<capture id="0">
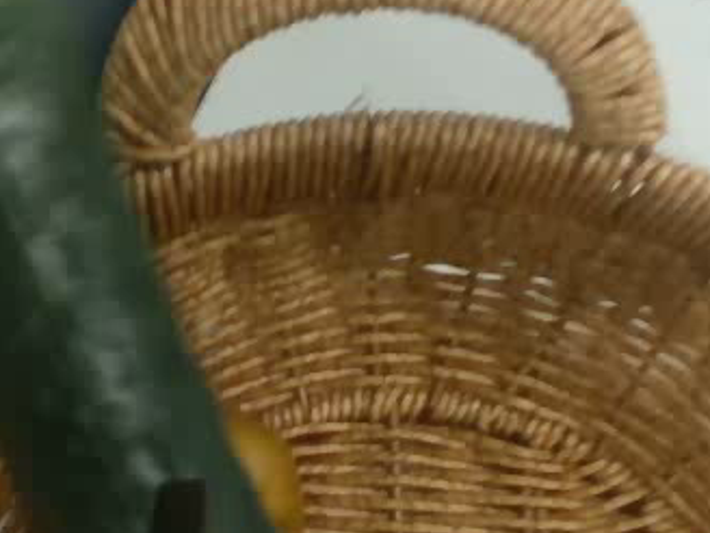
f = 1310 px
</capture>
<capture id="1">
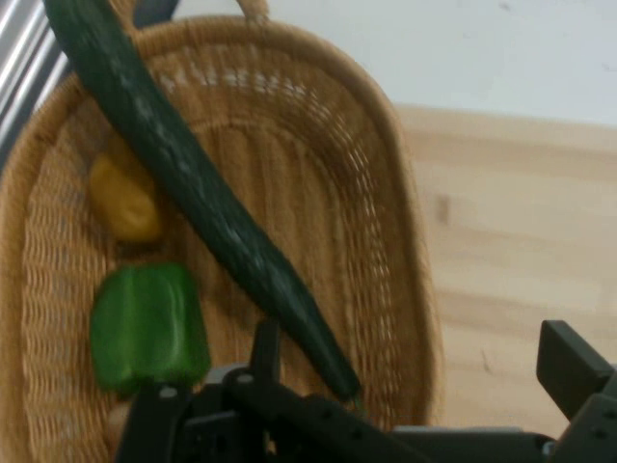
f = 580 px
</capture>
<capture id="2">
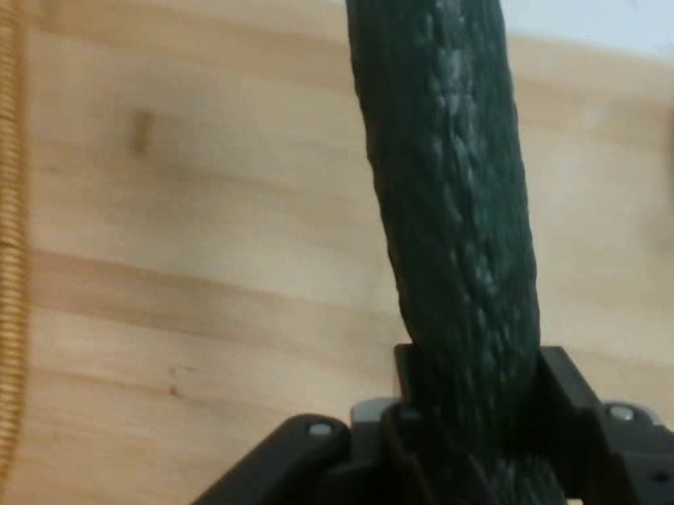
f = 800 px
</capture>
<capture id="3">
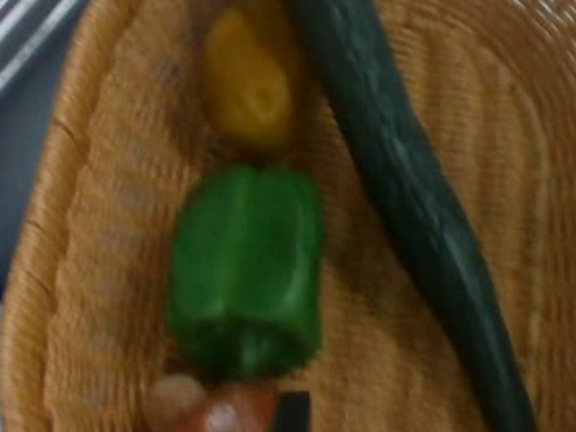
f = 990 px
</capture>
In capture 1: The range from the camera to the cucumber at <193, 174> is 35.9 centimeters.
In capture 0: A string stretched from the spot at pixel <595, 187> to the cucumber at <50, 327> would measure 11.3 centimeters.
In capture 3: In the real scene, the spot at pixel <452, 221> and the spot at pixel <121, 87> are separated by 17.0 centimeters, point to point.
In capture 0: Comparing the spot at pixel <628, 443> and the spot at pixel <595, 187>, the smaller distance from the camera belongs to the spot at pixel <595, 187>.
